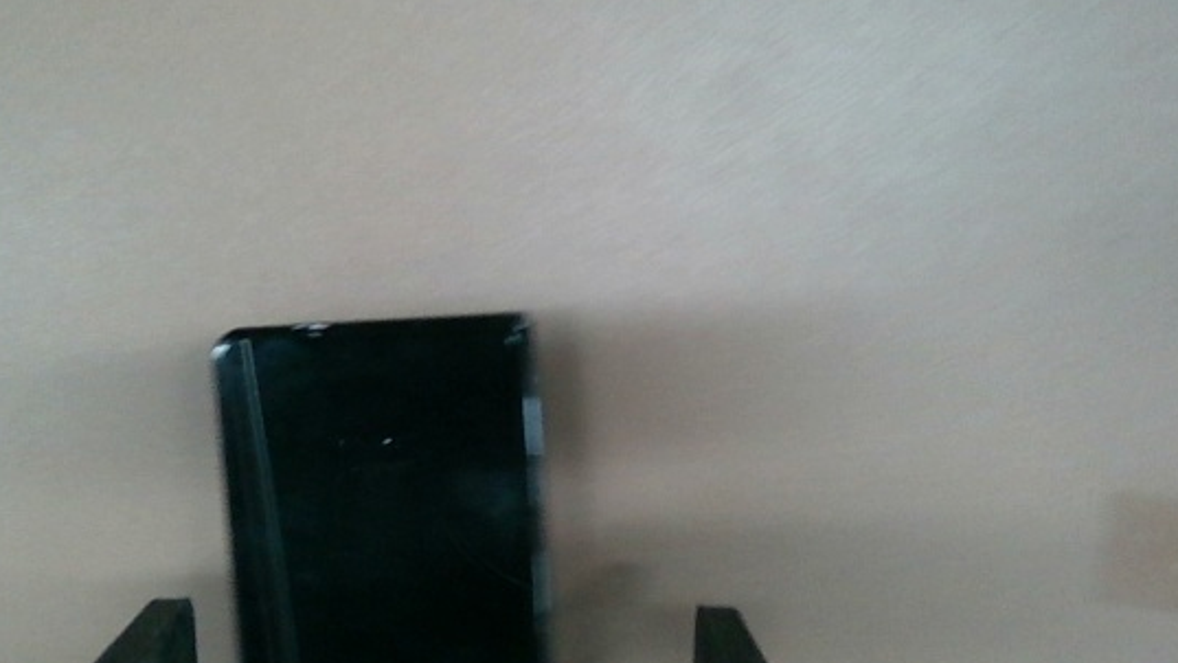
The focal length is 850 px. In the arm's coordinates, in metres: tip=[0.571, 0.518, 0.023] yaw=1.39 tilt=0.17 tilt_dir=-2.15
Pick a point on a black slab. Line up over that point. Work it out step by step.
Black slab: at (387, 565)
Going straight down, the gripper lands at: (462, 601)
Gap right in the image ≈ -0.017 m
Gap up in the image ≈ 0.007 m
Image right, in the arm's axes = (cos(yaw), sin(yaw)) = (cos(1.39), sin(1.39)) = (0.180, 0.984)
Image up, in the arm's axes = (-sin(yaw), cos(yaw)) = (-0.984, 0.180)
Move = gap right × image right + gap up × image up = -0.017 × (0.180, 0.984) + 0.007 × (-0.984, 0.180) = (-0.010, -0.015) m
Target = tip + move = (0.571, 0.518) + (-0.010, -0.015) = (0.561, 0.503) m
Distance to move = √((-0.010)² + (-0.015)²) = 0.018 m
Lined up before the move (within 0.02 m)? 0.018 < 0.02, so yes
